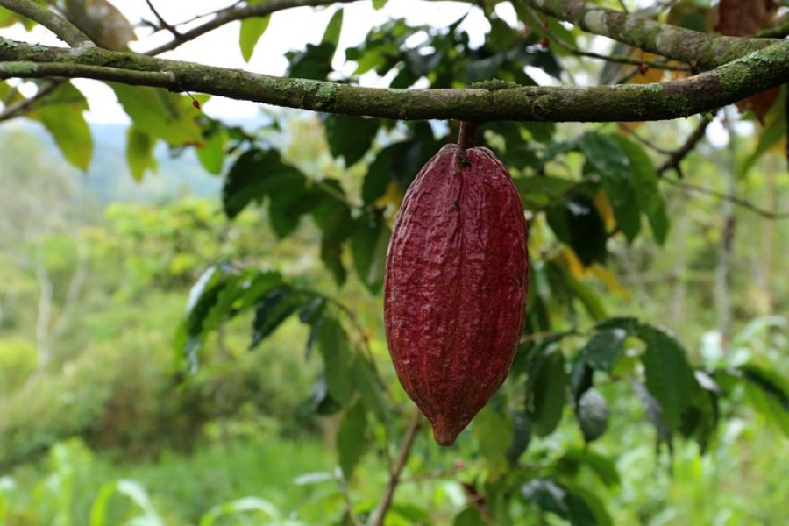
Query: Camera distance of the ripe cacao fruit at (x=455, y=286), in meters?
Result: 0.737
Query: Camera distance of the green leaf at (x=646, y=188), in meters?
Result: 1.159
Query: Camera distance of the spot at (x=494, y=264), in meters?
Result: 0.740
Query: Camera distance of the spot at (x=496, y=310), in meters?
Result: 0.739
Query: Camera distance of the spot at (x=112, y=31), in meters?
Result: 0.972
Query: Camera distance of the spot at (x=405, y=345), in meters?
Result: 0.745
